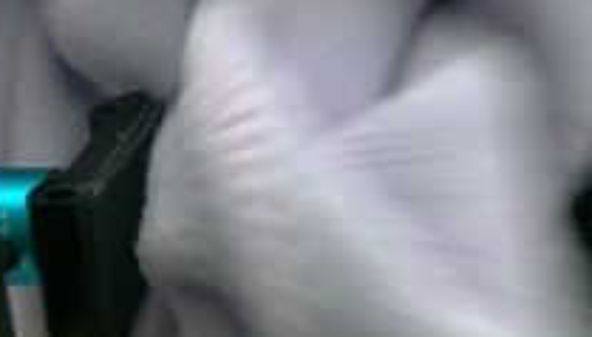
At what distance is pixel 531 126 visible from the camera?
7.9cm

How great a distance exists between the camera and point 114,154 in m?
0.080

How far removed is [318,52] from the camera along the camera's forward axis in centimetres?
8.2

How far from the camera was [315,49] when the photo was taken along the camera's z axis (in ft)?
0.270

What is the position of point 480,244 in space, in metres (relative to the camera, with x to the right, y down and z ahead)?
(0.021, 0.009, 0.073)

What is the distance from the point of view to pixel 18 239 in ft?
0.256

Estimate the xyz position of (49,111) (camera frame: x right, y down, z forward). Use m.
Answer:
(-0.043, -0.010, 0.105)

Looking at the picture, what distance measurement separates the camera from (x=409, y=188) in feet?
0.244

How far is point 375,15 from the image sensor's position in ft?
0.271

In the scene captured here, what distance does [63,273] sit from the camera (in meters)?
0.074

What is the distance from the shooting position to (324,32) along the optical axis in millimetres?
82

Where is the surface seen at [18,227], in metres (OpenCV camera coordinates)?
(-0.035, 0.007, 0.078)
